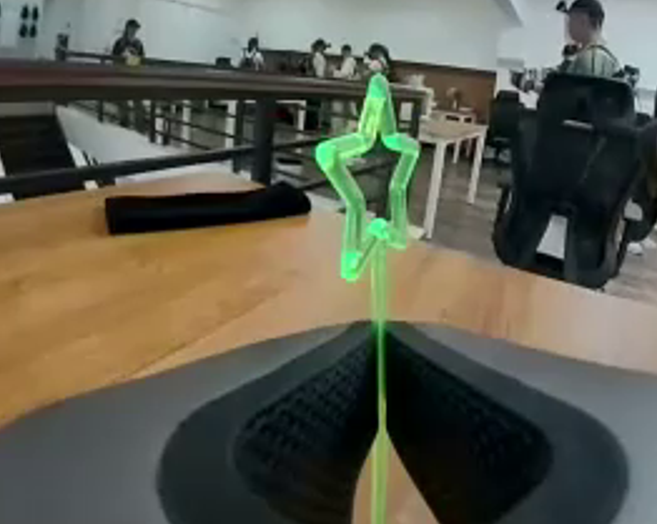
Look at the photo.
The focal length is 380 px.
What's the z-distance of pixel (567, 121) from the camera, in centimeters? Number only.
99.9

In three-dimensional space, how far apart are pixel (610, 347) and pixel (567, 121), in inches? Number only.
35.2

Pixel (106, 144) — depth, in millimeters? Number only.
4273

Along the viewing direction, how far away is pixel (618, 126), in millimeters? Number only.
914

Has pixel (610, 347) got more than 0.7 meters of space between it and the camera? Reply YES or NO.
NO.

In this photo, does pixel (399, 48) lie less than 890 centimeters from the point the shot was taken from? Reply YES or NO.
YES.

